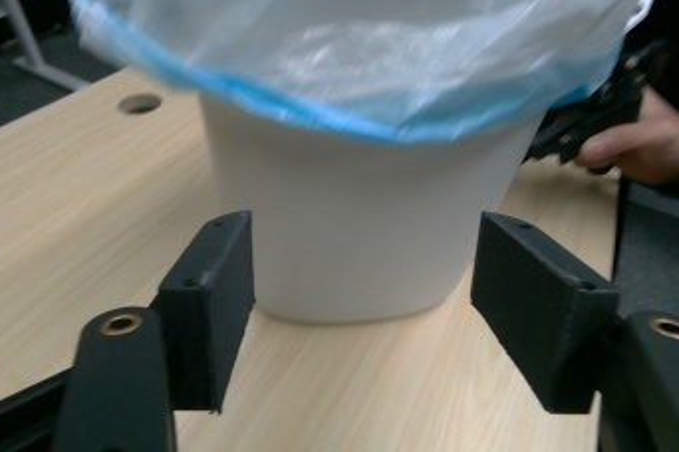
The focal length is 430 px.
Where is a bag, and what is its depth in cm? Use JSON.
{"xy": [394, 60], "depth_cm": 14.7}
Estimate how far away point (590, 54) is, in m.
0.166
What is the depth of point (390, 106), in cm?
14.6
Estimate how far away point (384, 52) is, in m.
0.147
